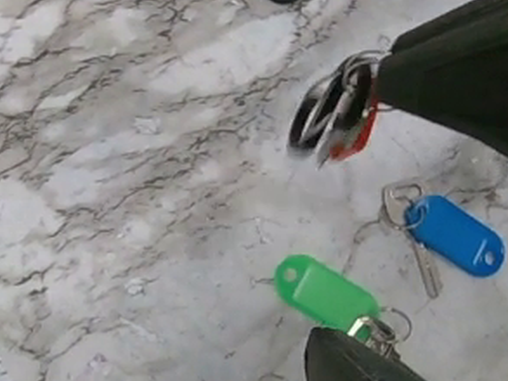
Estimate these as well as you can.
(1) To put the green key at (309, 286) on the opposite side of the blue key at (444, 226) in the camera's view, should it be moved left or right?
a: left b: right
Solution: b
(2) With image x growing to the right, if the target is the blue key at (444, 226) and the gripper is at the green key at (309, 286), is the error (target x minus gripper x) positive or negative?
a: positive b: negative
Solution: a
